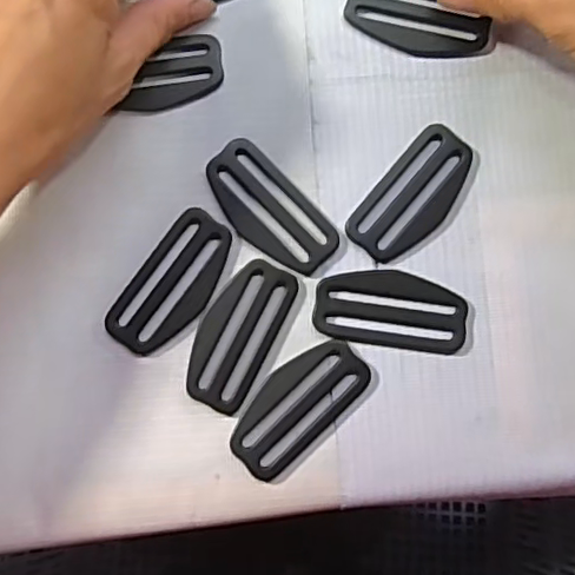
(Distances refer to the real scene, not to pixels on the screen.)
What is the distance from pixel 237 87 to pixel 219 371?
0.114 m

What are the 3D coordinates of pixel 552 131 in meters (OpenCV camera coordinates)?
(0.107, -0.064, 0.266)

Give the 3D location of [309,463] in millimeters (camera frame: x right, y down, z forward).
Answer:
(8, 66, 260)

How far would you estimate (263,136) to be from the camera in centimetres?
26.2

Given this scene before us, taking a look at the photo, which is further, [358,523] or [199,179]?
[358,523]

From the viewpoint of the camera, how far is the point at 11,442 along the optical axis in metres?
0.257

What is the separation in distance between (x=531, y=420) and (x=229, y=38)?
7.66 inches

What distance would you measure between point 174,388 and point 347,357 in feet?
0.222

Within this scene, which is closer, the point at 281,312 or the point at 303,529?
the point at 281,312

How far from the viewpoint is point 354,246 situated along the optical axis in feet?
0.861

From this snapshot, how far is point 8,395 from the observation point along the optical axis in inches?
10.16

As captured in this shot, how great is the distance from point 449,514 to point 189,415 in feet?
0.814

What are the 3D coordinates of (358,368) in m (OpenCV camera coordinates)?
(0.027, 0.030, 0.260)

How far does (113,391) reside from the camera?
0.258 meters

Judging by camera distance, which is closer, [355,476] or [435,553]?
[355,476]

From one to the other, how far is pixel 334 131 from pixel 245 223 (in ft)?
0.171

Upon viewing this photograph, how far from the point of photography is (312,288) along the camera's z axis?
0.261 metres

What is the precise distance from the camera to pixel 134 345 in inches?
10.16

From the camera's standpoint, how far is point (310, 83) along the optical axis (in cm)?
26.4

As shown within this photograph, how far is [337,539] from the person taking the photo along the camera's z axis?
1.437ft

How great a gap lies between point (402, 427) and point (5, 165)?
17.2 cm
